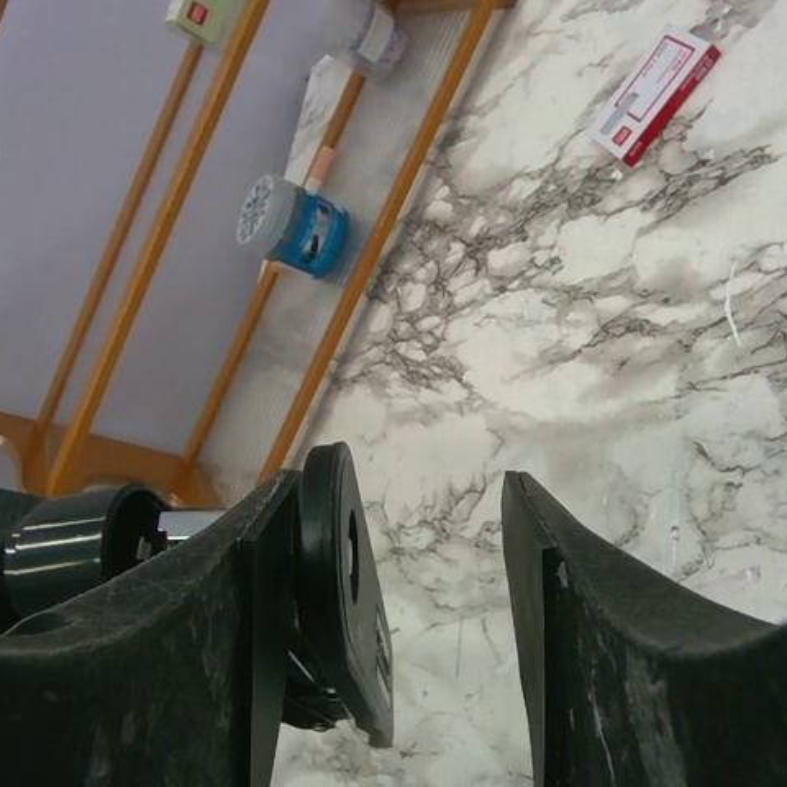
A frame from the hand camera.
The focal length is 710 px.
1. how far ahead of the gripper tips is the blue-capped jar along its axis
Estimated 37.6 centimeters.
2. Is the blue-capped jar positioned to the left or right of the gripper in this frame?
Left for the blue-capped jar.
